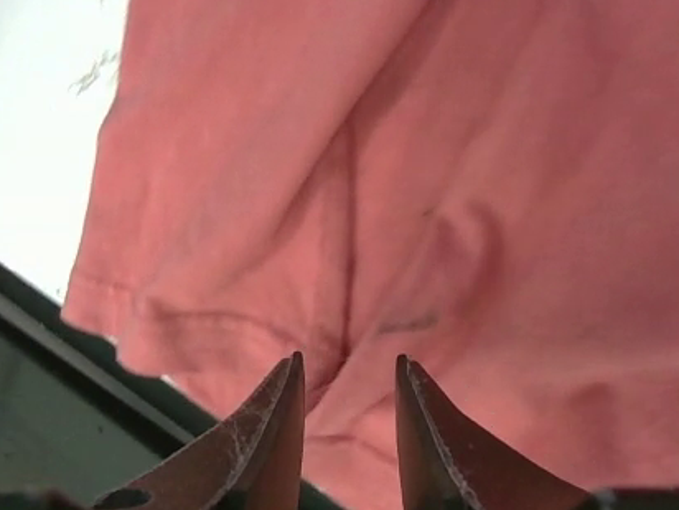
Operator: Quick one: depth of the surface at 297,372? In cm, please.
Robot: 13.6 centimetres, roughly.
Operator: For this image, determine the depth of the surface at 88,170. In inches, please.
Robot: Somewhere near 10.2 inches.
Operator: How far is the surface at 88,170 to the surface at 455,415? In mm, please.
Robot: Approximately 203 millimetres.
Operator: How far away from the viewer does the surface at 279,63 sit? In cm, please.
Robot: About 20.6 centimetres.
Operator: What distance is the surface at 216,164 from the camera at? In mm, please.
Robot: Maybe 222 millimetres.
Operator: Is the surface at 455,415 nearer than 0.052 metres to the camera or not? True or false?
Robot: false
